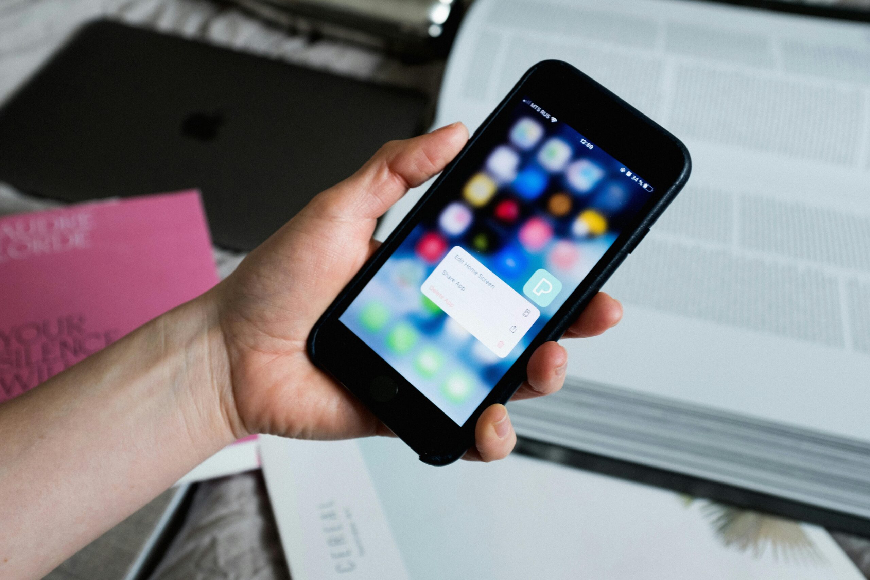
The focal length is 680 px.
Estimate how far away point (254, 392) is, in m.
0.24
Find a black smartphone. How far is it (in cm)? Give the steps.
Location: (499, 258)
Edge pixels: (370, 408), (628, 105)
Size in the image = sqrt((628 - 370)^2 + (408 - 105)^2) = 398 px
Actual size: about 13.8 cm
Distance from the camera = focal length * actual size / size in the image = 680 * 13.8 / 398 = 23.6 cm
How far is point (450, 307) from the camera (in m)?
0.24
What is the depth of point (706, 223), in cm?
30.5
